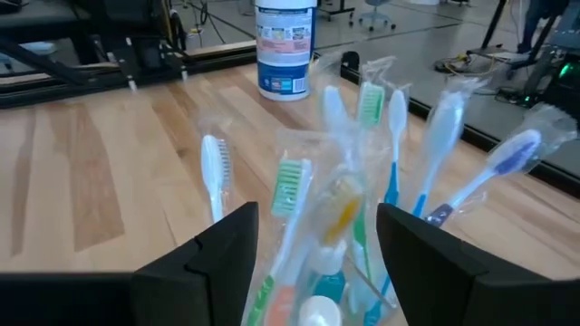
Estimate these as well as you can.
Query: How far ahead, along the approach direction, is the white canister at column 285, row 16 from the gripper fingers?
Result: 17.0 inches forward.
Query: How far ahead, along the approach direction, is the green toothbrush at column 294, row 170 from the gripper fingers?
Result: 1.6 inches forward.
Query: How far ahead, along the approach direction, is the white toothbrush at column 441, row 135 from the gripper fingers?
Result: 1.8 inches forward.
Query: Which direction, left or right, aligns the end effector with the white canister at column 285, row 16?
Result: Left, no doubt.
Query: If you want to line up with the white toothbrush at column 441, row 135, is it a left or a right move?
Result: right
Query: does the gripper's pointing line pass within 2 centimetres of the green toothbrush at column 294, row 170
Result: Yes.
